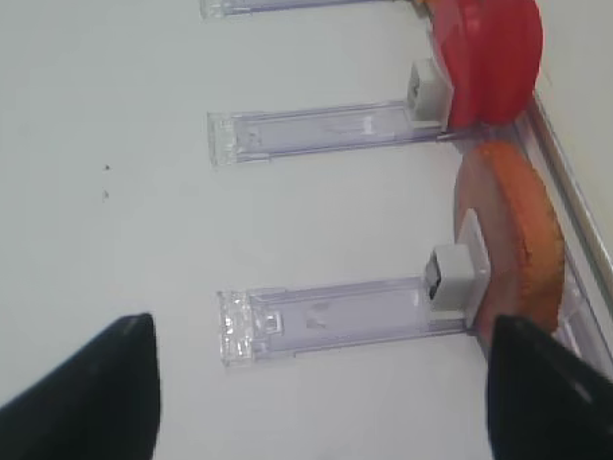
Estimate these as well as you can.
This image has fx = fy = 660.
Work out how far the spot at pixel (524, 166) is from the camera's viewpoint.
10.7 in.
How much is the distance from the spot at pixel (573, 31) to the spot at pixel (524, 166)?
9.0 in.
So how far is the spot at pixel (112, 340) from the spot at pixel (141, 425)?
0.7 in.
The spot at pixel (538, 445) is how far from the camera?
4.0 in.
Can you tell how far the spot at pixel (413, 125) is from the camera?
15.8 in.
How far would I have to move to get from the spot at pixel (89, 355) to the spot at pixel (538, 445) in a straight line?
2.7 in.
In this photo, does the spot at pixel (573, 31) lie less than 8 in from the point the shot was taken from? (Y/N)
N.
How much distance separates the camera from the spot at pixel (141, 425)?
4.5 in.
